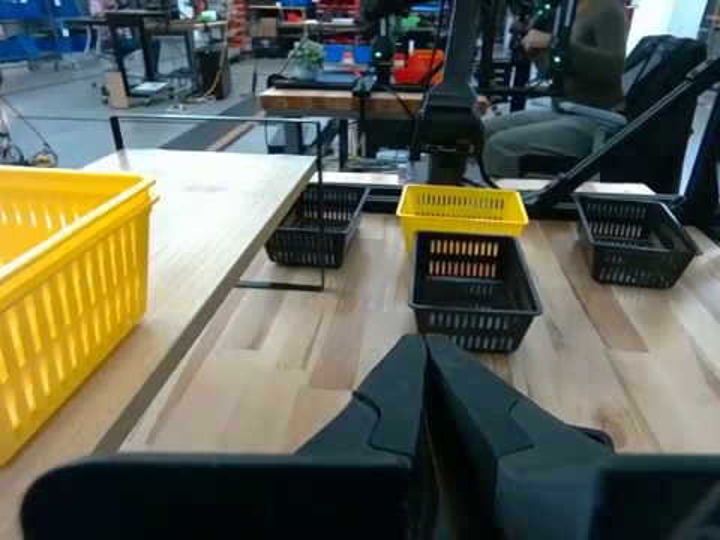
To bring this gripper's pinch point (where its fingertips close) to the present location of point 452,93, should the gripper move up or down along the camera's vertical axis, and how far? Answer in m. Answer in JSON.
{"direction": "up", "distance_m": 0.250}

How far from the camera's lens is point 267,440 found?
0.357m

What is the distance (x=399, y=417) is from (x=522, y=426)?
16mm

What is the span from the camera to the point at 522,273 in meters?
0.465

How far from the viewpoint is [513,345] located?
0.430 metres

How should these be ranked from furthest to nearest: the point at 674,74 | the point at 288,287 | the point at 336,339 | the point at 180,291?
the point at 674,74, the point at 288,287, the point at 336,339, the point at 180,291

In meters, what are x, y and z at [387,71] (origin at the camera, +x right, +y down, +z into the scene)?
(0.100, -0.708, 1.729)

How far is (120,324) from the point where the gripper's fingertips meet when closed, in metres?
0.160

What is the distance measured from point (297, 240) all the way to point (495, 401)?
510mm

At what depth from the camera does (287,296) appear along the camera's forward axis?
53.5 centimetres

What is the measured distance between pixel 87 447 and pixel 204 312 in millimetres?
89

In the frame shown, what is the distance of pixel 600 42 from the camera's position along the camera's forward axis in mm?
1571

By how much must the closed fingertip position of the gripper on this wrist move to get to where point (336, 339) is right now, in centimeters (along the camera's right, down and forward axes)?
(-3.8, 4.6, 35.5)

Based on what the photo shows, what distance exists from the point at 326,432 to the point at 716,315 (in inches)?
22.22

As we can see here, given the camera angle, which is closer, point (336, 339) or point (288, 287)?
point (336, 339)

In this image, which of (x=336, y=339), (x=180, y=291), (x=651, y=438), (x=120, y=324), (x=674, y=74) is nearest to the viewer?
(x=120, y=324)

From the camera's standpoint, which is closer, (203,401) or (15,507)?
(15,507)

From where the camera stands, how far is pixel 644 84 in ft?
6.042

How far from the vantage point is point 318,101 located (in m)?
1.677

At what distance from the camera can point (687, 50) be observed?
5.838 ft

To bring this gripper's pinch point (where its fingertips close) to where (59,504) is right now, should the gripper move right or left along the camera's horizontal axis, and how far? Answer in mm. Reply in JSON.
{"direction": "left", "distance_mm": 37}

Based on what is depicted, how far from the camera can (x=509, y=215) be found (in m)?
0.615

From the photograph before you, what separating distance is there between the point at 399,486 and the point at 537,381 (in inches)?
16.07

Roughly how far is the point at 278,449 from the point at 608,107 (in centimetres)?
183.8

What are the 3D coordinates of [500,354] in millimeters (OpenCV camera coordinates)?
(128, 77, 437)

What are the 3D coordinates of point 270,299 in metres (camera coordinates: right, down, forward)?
(-0.095, 0.032, 0.529)

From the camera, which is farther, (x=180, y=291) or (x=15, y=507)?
(x=180, y=291)
